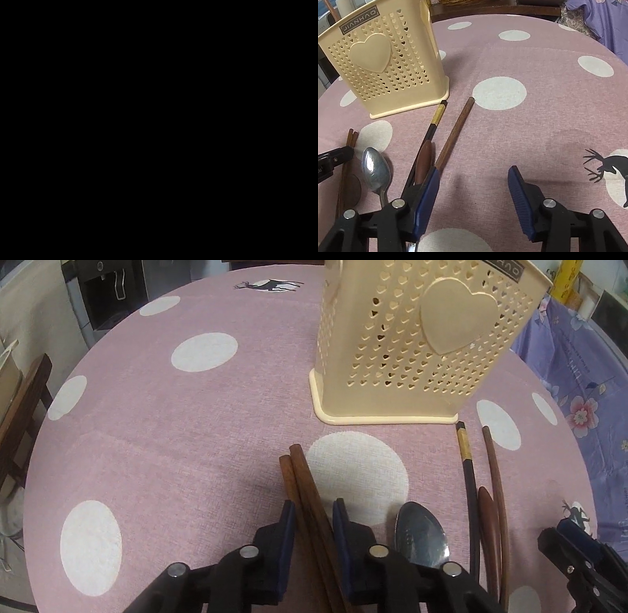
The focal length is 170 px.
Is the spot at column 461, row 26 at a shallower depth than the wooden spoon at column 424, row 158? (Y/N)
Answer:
N
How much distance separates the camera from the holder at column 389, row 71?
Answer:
~7.3in
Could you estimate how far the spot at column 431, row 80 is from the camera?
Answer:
~8.1in
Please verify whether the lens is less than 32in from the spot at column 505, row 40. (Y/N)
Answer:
Y
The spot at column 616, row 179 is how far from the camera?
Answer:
~4.7in
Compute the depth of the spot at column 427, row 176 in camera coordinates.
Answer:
~4.0in
